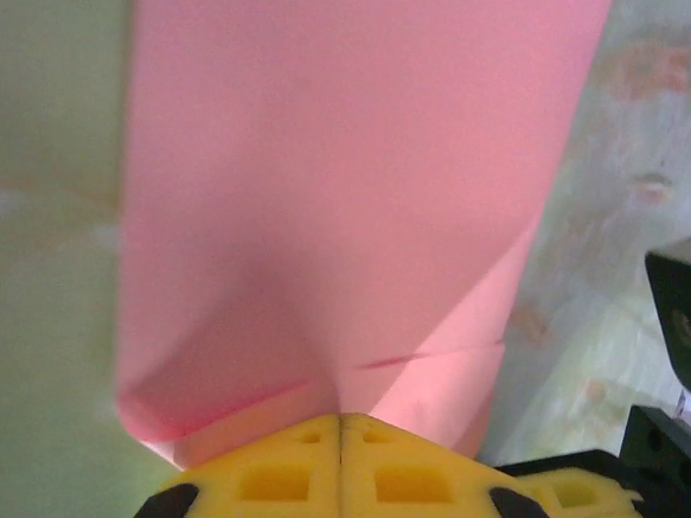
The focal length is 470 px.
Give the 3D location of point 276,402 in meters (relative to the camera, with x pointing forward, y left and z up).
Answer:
(0.080, 0.012, -0.025)

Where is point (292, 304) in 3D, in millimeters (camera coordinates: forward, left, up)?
(77, 9, -7)

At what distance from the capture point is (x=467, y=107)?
0.097m

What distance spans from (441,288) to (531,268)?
0.050 metres

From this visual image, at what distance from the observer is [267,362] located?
0.076 metres

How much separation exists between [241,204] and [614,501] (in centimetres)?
12.1

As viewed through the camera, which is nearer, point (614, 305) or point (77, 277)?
point (77, 277)

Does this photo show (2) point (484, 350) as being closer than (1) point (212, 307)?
No

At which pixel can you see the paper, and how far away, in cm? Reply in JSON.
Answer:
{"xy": [347, 180], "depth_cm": 7.9}

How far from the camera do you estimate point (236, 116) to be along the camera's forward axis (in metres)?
0.061

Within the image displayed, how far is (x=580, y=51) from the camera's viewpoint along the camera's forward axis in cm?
12.8

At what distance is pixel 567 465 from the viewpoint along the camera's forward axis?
13.5 centimetres

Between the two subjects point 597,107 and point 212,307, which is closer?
point 212,307

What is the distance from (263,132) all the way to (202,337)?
3.0cm

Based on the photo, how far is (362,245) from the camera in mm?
85

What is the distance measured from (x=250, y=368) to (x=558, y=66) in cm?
10.8

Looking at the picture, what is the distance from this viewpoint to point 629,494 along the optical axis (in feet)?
0.395

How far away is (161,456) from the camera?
0.068 metres
